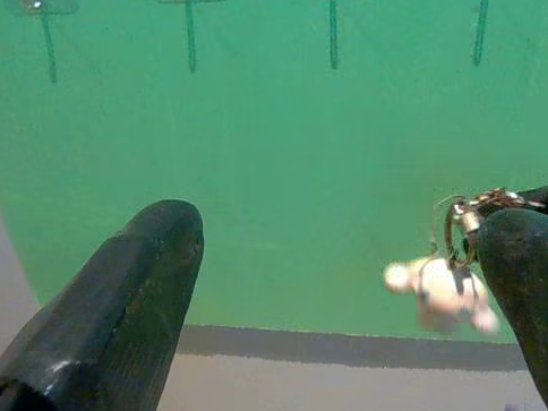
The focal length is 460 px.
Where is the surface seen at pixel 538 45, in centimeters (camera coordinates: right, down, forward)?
(16.2, -9.8, 26.3)

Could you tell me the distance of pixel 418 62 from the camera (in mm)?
281

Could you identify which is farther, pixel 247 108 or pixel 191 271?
pixel 247 108

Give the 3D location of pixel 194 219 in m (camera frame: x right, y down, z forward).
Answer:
(-0.017, 0.003, 0.098)

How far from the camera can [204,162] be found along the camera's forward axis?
34.9 cm

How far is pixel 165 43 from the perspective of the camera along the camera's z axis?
30.3 cm

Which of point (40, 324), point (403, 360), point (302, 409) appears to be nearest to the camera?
point (40, 324)

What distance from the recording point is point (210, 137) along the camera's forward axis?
1.104ft

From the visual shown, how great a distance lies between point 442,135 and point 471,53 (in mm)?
57

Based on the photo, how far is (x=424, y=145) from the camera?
310mm

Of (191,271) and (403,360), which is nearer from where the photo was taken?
(191,271)

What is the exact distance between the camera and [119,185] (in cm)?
37.3

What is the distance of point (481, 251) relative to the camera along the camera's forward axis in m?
0.096

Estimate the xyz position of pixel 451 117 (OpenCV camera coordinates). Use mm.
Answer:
(119, -59, 296)

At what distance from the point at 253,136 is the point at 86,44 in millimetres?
127

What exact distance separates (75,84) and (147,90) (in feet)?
0.174

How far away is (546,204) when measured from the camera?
191 millimetres

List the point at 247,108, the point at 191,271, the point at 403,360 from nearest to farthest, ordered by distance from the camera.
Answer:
1. the point at 191,271
2. the point at 247,108
3. the point at 403,360

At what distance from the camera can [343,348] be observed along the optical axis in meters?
0.459

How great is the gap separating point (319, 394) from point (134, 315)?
1.603 ft

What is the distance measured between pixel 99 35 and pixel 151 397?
0.952 ft

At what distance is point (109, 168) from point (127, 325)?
321mm

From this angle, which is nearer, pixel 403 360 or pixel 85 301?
pixel 85 301
